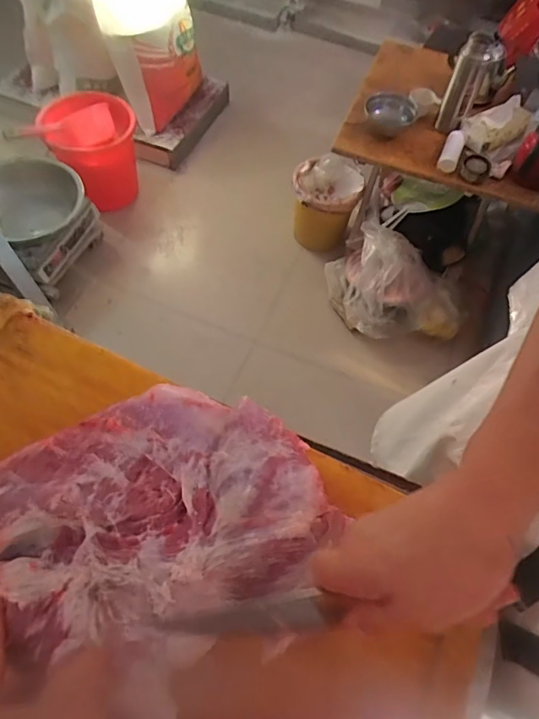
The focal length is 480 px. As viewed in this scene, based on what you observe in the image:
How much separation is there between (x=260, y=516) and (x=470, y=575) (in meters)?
0.174

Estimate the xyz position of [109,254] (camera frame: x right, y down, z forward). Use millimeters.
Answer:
(-593, -390, 1768)

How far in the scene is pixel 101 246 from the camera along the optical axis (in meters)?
1.731

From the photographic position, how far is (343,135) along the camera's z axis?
135.4 cm

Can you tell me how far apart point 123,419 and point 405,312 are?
130.9 cm

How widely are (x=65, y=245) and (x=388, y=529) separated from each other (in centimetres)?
152.3

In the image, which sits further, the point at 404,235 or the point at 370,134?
the point at 404,235

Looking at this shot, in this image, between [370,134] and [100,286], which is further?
[100,286]

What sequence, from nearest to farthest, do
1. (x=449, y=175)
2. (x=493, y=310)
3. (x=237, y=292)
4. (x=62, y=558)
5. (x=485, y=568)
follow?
(x=485, y=568)
(x=62, y=558)
(x=449, y=175)
(x=493, y=310)
(x=237, y=292)

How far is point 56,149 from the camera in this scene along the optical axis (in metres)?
1.514

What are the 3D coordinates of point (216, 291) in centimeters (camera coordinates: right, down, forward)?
(-19.9, -25.6, 179.5)

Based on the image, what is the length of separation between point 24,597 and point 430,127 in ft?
5.104

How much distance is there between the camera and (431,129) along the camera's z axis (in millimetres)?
1440

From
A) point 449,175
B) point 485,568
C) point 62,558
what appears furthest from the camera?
point 449,175

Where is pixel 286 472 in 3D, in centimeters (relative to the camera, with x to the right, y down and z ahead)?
(1.5, 9.7, 41.1)

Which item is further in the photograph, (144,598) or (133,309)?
(133,309)

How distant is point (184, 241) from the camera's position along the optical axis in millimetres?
1819

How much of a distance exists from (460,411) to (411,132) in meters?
1.151

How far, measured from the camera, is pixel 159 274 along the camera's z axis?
1.725m

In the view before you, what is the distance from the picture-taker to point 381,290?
4.843 feet

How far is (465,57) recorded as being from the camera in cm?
124.8

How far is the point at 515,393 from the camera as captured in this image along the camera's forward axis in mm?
266

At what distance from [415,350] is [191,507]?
1.353m
